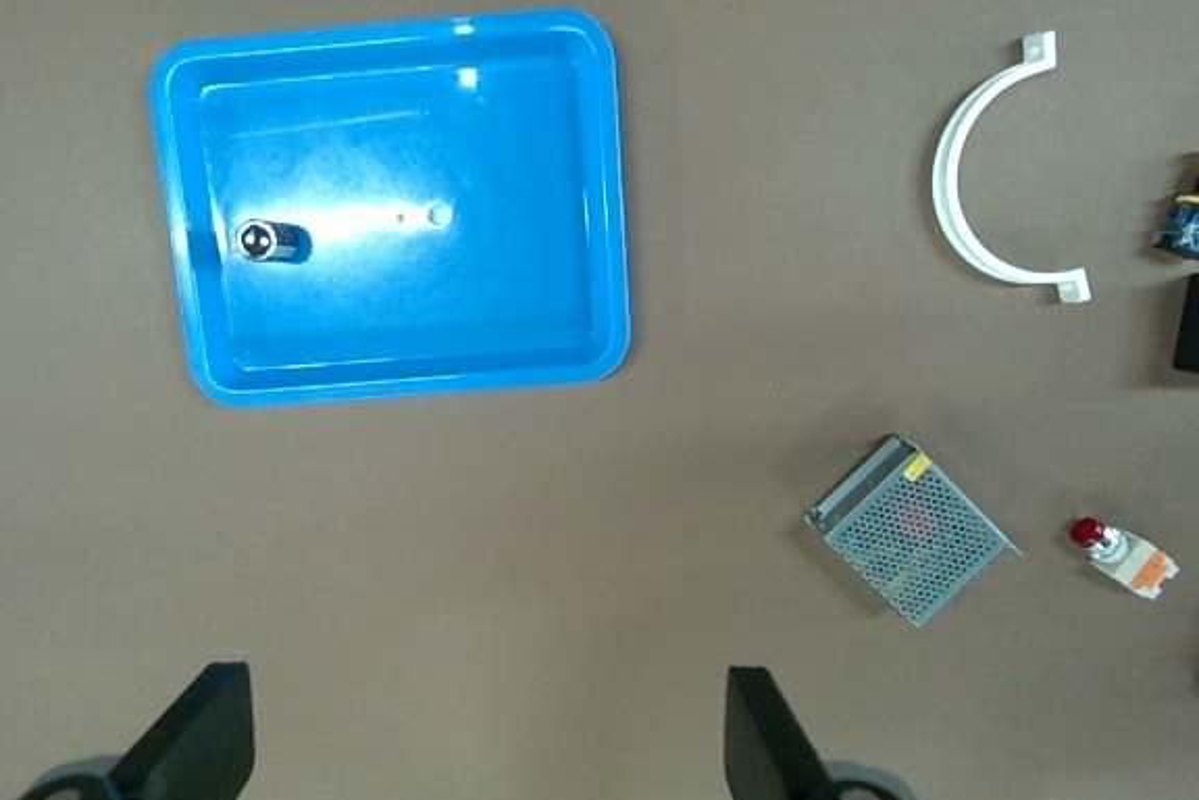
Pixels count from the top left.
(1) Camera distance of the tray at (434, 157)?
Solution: around 0.608 meters
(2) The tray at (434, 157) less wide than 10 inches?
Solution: no
